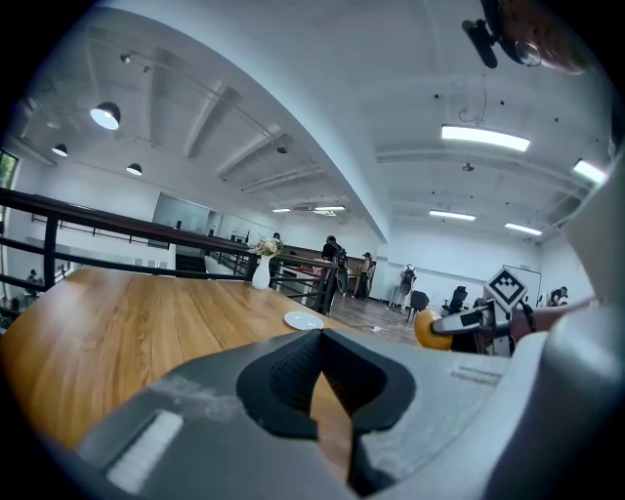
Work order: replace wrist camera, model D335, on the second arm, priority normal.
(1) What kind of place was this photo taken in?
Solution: A large indoor room with white walls
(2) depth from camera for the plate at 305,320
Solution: Somewhere near 0.53m.
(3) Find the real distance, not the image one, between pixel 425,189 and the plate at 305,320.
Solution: That's roughly 4.13m.
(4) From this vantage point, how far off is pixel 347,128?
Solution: Depth: 1.64m.
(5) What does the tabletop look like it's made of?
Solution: Wood
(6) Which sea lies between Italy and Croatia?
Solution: The Adriatic Sea lies between Italy and Croatia.
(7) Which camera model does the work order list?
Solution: D335
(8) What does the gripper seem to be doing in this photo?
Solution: It seems to be held over the table, perhaps about to handle something there.
